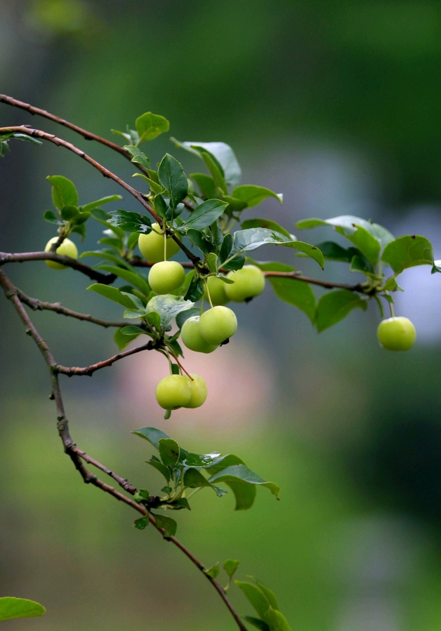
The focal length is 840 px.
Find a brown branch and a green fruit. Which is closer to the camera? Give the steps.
Brown branch: pixel (64, 310), depth: about 57.1 cm
Green fruit: pixel (157, 245), depth: about 47.5 cm
Compare the depths: 47.5 < 57.1
Closer: green fruit
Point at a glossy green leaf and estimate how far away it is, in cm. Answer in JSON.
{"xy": [219, 157], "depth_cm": 61.9}
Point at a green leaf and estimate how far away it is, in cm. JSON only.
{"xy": [351, 227], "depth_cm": 59.7}
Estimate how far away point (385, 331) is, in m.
0.577
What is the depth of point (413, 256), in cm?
55.5
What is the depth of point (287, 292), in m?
0.630
